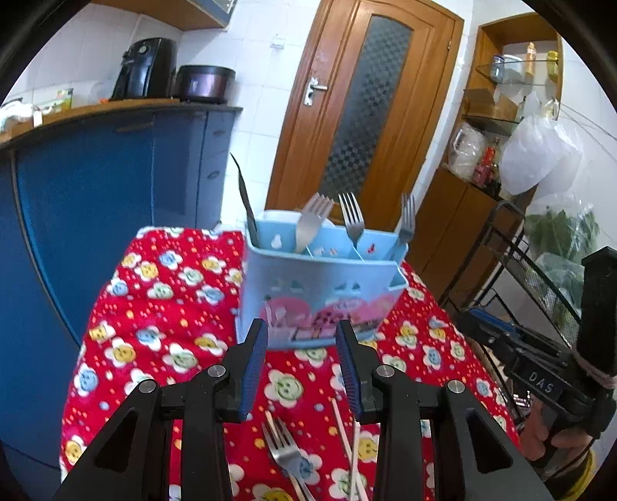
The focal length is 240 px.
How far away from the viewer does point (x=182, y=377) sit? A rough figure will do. Approximately 8 inches.
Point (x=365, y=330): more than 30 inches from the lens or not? No.
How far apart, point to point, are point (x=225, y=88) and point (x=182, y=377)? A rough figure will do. Approximately 48 inches.
